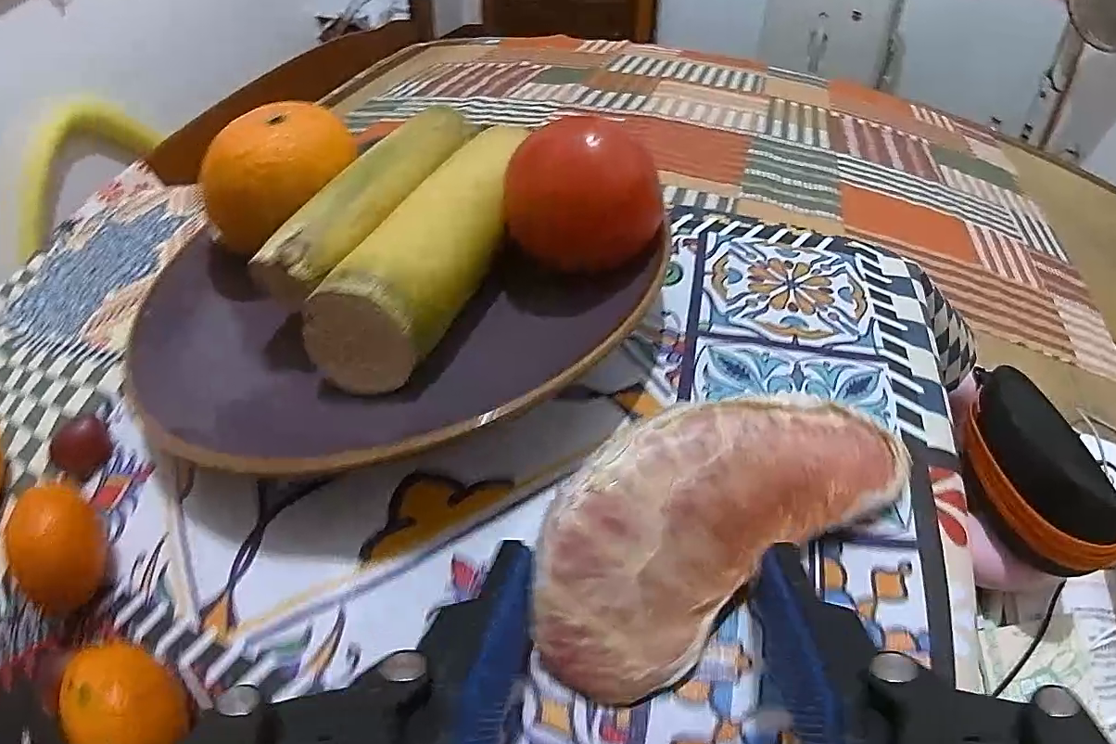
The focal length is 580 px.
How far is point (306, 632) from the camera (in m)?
0.110
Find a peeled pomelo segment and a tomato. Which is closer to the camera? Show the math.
Peeled pomelo segment: at (677, 509), depth ≈ 11.6 cm
Tomato: at (584, 204), depth ≈ 15.0 cm
Depths: 11.6 < 15.0
Closer to the camera: peeled pomelo segment
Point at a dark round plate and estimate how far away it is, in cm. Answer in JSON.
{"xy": [223, 384], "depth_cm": 14.1}
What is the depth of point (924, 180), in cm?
72.1
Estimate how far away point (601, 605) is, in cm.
11.0
